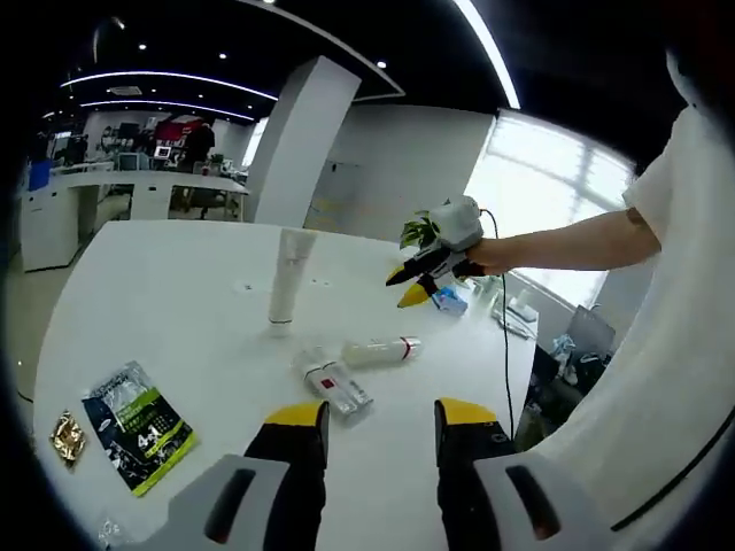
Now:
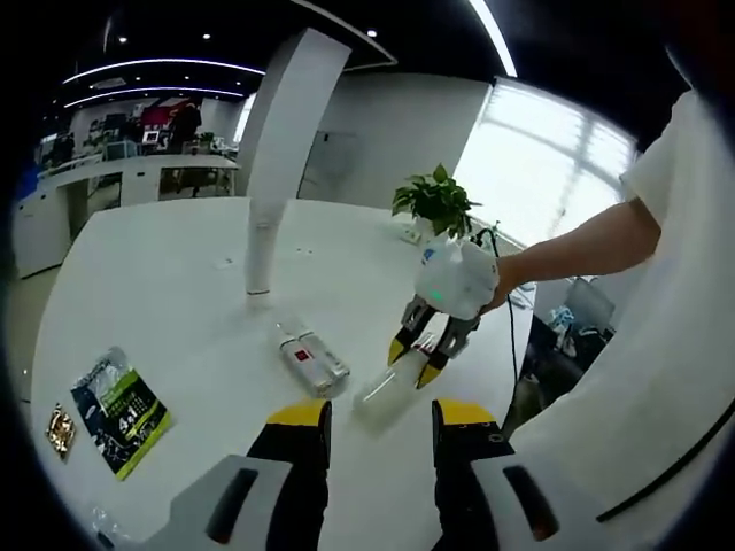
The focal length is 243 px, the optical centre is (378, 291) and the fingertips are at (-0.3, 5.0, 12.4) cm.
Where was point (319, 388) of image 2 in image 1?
[345, 414]
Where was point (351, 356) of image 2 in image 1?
[373, 385]
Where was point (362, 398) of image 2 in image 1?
[381, 421]
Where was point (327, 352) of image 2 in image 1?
[351, 381]
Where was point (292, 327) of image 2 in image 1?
[316, 356]
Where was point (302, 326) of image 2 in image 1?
[325, 356]
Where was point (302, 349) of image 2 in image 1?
[328, 378]
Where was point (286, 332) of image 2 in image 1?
[311, 360]
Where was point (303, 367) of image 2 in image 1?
[329, 394]
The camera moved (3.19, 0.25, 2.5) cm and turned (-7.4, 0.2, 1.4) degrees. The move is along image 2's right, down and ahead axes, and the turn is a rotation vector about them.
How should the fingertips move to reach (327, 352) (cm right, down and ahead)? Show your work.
Match in image 1: (351, 381)
Lens distortion: small
Without the rotation = (351, 381) rotated by (7.4, -0.2, -1.4) degrees = (353, 347)
Shift in x = 353 - 327 = 26 px
Pixels from centre = 353 - 378 = -25 px
Depth = (focal length * move right - pixels from centre * move ahead) / shift = (243 * 3.19 - (-25) * 2.5) / 26 = (775.17 - (-62.5)) / 26 = 837.67 / 26 = 32.2 cm
Right of the camera ≈ -7.0 cm
Down from the camera ≈ 8.4 cm
Offset = (right, down, depth) - fingertips = (-7.0, 8.4, 32.2) - (-0.3, 5.0, 12.4) = (-6.7, 3.4, 19.8) cm
Is that point where the fingertips would close? no
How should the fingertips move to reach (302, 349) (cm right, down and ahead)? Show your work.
Match in image 1: (328, 378)
Lens distortion: small
Without the rotation = (328, 378) rotated by (7.4, -0.2, -1.4) degrees = (331, 345)
Shift in x = 331 - 302 = 29 px
Pixels from centre = 331 - 378 = -47 px
Depth = (focal length * move right - pixels from centre * move ahead) / shift = (243 * 3.19 - (-47) * 2.5) / 29 = (775.17 - (-117.5)) / 29 = 892.67 / 29 = 30.8 cm
Right of the camera ≈ -10.2 cm
Down from the camera ≈ 7.7 cm
Offset = (right, down, depth) - fingertips = (-10.2, 7.7, 30.8) - (-0.3, 5.0, 12.4) = (-9.9, 2.7, 18.4) cm
Is that point where the fingertips would close? no
